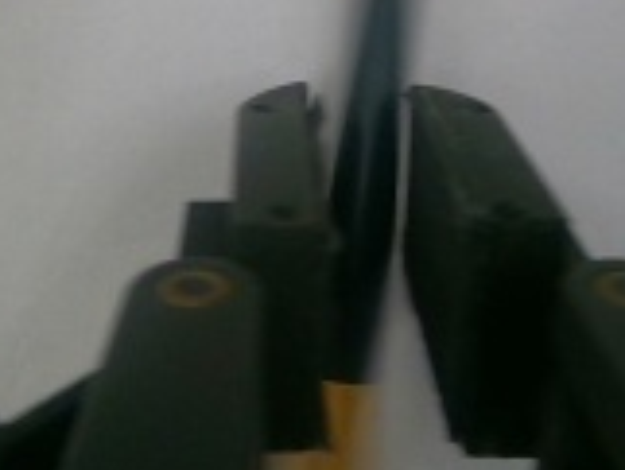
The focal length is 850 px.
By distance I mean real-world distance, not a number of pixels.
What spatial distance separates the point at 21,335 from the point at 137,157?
0.092ft

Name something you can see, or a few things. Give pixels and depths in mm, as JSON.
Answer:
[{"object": "dark brush", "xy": [386, 52], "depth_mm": 112}]

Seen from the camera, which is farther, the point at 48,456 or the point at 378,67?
the point at 378,67

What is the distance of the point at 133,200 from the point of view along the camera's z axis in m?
0.111

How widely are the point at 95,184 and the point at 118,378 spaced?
0.172 ft

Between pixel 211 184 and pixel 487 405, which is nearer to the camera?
pixel 487 405

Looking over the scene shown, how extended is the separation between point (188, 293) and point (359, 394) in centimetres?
3.4

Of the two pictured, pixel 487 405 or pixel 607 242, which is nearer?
pixel 487 405

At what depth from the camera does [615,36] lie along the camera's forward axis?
0.374ft

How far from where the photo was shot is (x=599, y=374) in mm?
67

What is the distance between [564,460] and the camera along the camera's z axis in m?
0.075

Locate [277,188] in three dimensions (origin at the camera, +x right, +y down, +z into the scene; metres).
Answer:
(-0.003, -0.005, 0.081)

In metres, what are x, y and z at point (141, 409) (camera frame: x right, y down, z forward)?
(-0.012, 0.012, 0.061)

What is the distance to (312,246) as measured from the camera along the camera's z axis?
76 mm

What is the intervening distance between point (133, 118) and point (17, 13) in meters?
0.022

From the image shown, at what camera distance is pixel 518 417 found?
0.083 m

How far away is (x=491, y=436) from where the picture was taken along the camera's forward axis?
0.084m

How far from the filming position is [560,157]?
114 millimetres
